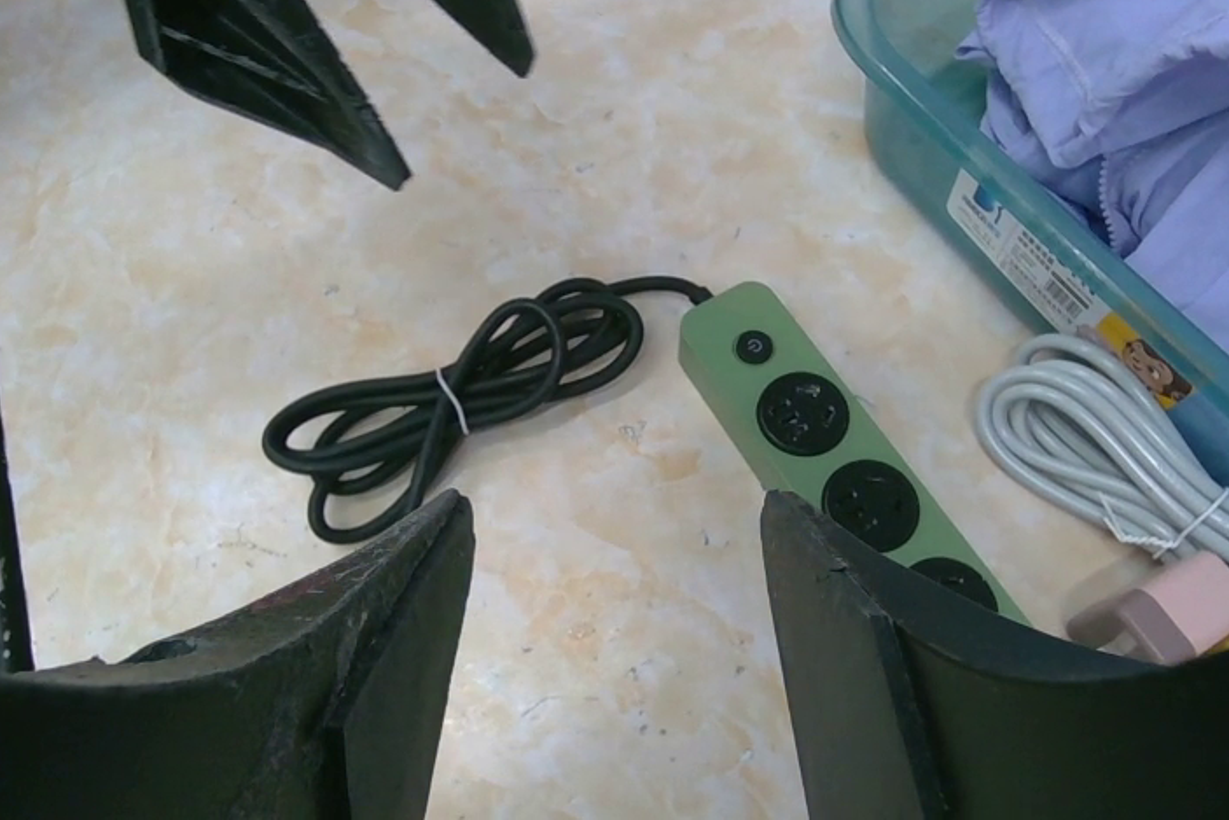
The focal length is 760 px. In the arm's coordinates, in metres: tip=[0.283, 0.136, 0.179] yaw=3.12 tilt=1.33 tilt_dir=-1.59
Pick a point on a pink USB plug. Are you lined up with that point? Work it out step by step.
Pink USB plug: pixel (1194, 602)
Where the gripper would land if lowered straight down: (640, 647)
Error right in the picture ~ 0.191 m
Error up in the picture ~ 0.006 m
Picture right, in the arm's axes = (cos(yaw), sin(yaw)) = (cos(3.12), sin(3.12)) = (-1.000, 0.022)
Picture up, in the arm's axes = (-sin(yaw), cos(yaw)) = (-0.022, -1.000)
Move = error right * picture right + error up * picture up = 0.191 * (-1.000, 0.022) + 0.006 * (-0.022, -1.000) = (-0.191, -0.002) m
New position = tip + move = (0.283, 0.136) + (-0.191, -0.002) = (0.092, 0.134) m
Distance to move = sqrt((-0.191)**2 + (-0.002)**2) = 0.191 m
Lined up (within 0.02 m)? 0.191 >= 0.02, so no
